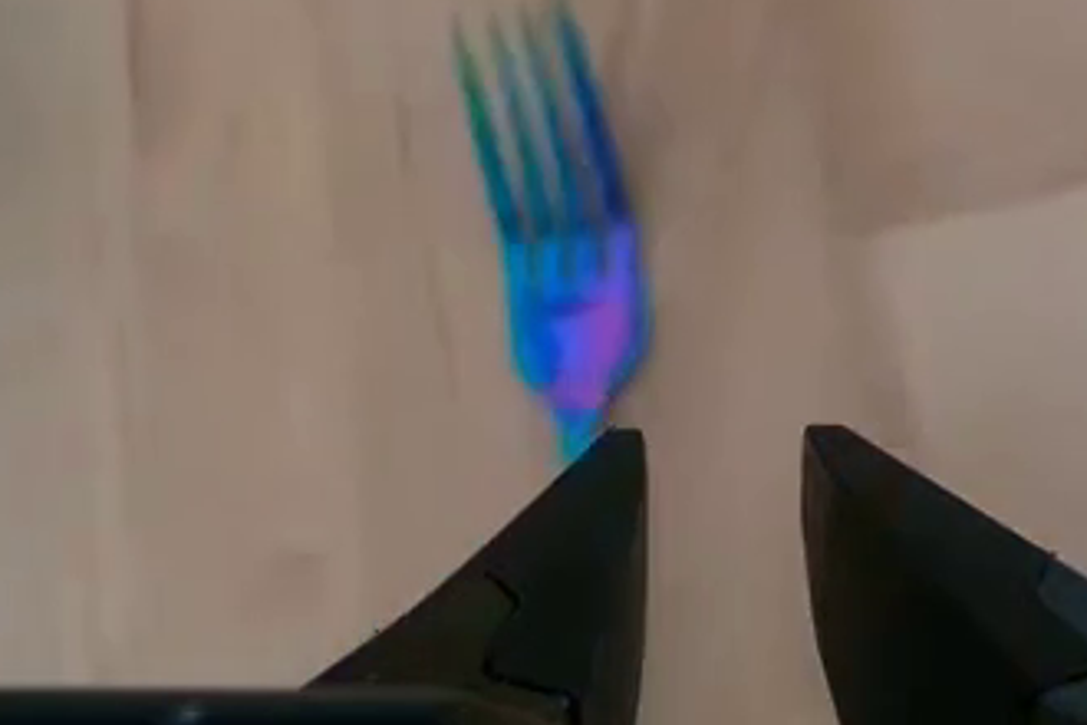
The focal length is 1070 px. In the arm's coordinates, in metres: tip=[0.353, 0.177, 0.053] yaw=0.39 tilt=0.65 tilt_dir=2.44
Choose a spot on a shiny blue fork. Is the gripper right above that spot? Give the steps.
Shiny blue fork: pixel (564, 222)
Spot straight below the gripper: (828, 482)
Offset right in the image ~ -0.043 m
Offset up in the image ~ 0.045 m
Image right, in the arm's axes = (cos(yaw), sin(yaw)) = (cos(0.39), sin(0.39)) = (0.925, 0.380)
Image up, in the arm's axes = (-sin(yaw), cos(yaw)) = (-0.380, 0.925)
Move = offset right * image right + offset up * image up = -0.043 * (0.925, 0.380) + 0.045 * (-0.380, 0.925) = (-0.057, 0.025) m
New position = tip + move = (0.353, 0.177) + (-0.057, 0.025) = (0.296, 0.202) m
Length of the move = sqrt((-0.057)**2 + 0.025**2) = 0.062 m
Lined up (within 0.02 m)? 0.062 >= 0.02, so no
